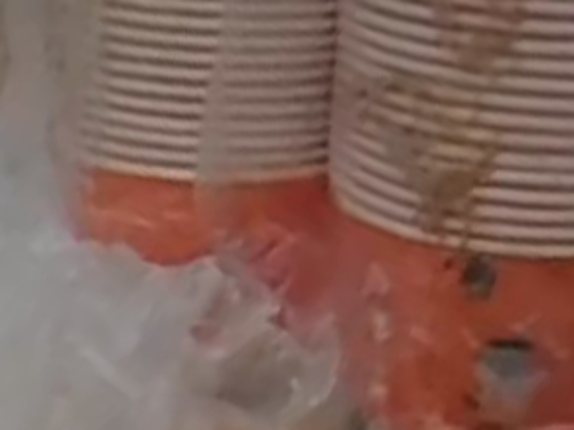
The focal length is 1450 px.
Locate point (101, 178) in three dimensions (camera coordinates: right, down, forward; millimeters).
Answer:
(-90, -18, 701)

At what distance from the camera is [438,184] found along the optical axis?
2.018 feet

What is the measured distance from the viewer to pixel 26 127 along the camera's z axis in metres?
0.741

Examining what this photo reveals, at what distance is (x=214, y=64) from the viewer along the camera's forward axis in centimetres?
67.5

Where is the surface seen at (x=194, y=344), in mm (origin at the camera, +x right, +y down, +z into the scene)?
(-40, 56, 626)

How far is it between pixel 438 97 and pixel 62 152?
0.203 m

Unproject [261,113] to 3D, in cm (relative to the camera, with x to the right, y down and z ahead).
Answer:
(-1.2, -4.8, 68.8)

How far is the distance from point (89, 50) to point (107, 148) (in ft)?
0.158

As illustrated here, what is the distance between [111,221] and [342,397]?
0.142m

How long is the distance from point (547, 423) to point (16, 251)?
0.252 m

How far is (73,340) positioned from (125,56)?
0.586ft

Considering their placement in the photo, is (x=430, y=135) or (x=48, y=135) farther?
(x=48, y=135)

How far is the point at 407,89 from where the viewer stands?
615 mm

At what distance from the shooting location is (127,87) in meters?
0.693

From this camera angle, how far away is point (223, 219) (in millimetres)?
673

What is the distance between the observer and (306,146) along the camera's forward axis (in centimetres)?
70.1

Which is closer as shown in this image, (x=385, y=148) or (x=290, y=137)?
(x=385, y=148)

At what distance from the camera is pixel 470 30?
23.08 inches

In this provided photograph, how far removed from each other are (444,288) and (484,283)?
18mm

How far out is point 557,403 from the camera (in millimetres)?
642
